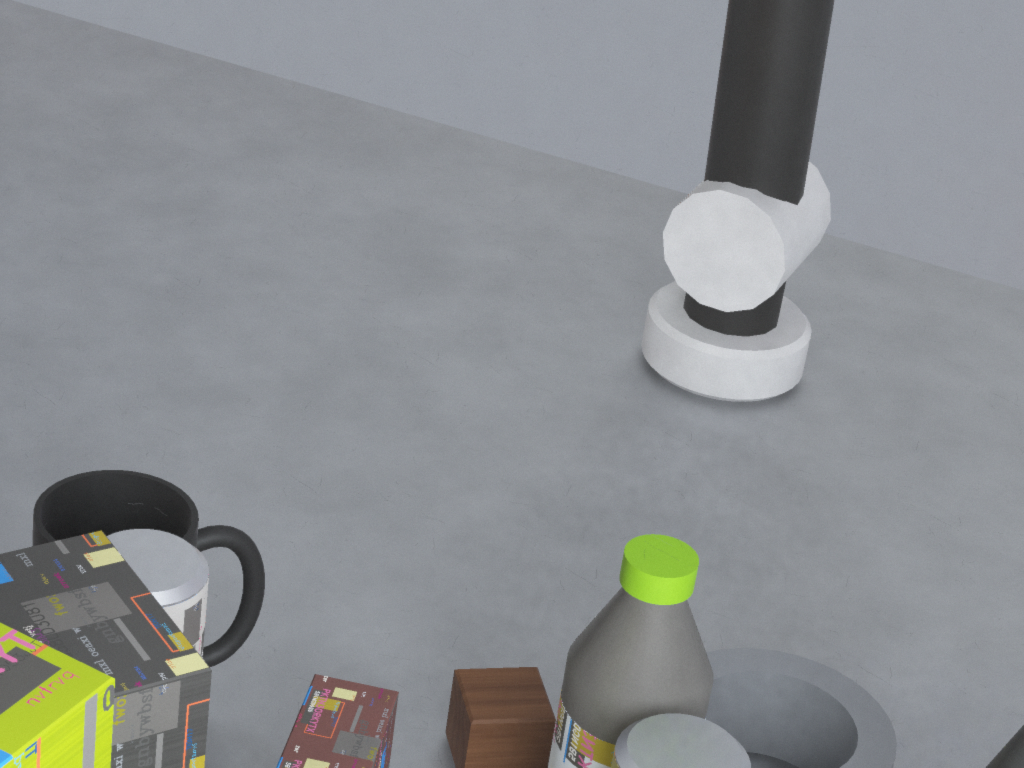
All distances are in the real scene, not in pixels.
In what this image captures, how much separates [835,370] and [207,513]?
0.425m

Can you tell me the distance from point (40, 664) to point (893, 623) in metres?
0.590

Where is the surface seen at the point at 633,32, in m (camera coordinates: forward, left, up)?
(4.004, -0.201, 0.581)

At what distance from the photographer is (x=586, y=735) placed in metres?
0.973

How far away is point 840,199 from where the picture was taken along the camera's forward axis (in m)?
3.546

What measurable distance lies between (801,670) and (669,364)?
1.113ft

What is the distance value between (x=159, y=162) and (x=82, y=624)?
0.749m

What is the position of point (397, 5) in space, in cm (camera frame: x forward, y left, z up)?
(397.5, 18.8, 62.2)

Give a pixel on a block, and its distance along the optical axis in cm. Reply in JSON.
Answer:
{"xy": [499, 718], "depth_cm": 108.3}

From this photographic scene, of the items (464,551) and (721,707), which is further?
(464,551)

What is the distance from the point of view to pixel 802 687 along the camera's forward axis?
1.124 meters

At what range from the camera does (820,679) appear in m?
1.125

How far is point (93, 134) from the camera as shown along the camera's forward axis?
5.355 ft

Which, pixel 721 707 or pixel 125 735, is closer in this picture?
pixel 125 735

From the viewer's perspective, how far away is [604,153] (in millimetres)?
3580

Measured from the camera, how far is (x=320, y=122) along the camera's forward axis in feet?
5.558

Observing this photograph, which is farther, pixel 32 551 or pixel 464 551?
pixel 464 551

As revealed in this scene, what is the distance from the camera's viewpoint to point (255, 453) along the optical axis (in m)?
1.318
